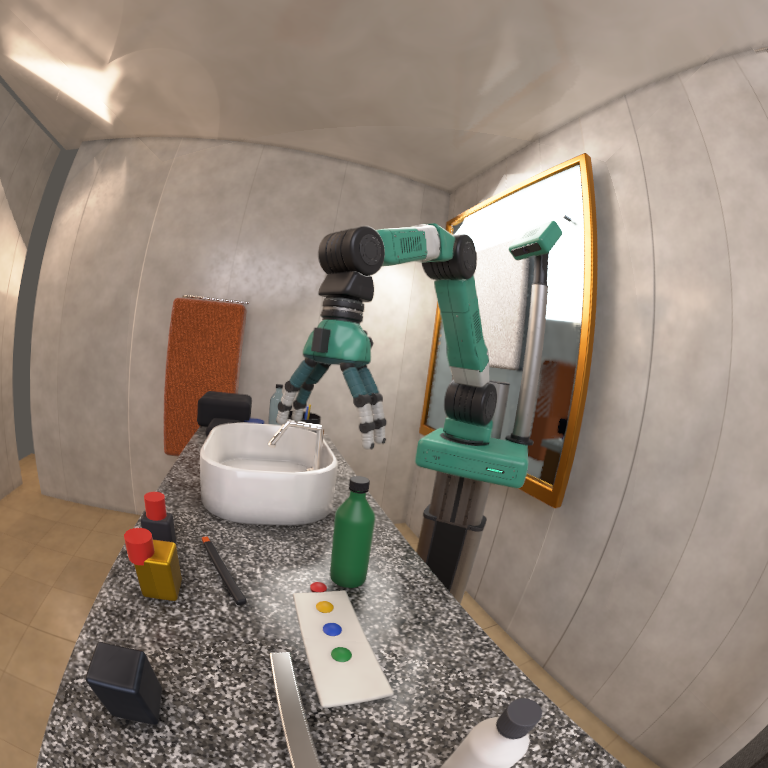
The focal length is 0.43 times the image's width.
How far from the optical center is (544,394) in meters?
1.235

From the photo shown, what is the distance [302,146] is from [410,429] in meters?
2.125

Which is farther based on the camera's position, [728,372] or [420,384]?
[420,384]

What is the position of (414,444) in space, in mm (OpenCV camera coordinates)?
(222, 441, 2361)

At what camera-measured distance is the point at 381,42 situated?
0.843 meters

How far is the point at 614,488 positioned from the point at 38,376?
126.28 inches

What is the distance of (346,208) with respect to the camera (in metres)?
1.969

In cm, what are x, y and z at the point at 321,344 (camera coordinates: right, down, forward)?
(-7.9, -5.0, 40.8)

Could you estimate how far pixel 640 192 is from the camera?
83.2 cm

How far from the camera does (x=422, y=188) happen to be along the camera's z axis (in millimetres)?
2134

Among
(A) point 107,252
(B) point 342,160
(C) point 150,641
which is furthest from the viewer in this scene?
(B) point 342,160

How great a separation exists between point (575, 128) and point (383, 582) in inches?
76.70

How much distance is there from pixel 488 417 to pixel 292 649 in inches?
27.41

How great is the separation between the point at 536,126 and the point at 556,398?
1417 mm

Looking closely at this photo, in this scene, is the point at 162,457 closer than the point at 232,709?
No

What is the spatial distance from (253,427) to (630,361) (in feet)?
4.313

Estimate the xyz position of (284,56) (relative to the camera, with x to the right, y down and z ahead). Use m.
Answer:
(-0.456, -1.500, 0.916)

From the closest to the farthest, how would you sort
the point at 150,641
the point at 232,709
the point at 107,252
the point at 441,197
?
the point at 232,709 → the point at 150,641 → the point at 107,252 → the point at 441,197

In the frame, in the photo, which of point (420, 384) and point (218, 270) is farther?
point (420, 384)

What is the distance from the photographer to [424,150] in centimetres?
169.3

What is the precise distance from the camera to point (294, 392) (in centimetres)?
46.6

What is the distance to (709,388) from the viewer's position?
641mm

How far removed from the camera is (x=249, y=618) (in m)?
0.366
